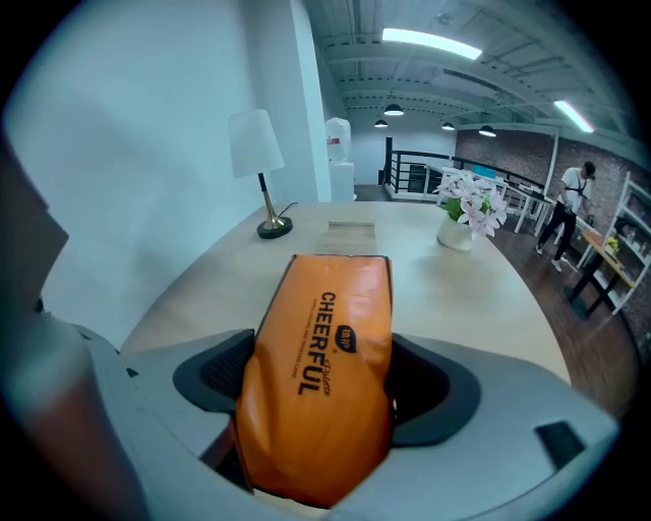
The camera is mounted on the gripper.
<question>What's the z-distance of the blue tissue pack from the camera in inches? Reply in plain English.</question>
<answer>No blue tissue pack in view, so I can't say.</answer>
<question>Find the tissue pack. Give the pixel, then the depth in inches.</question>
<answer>[323, 346], 3.1 inches</answer>
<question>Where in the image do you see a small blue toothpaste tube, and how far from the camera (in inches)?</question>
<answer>I'd need a view that shows the small blue toothpaste tube, and this one doesn't.</answer>
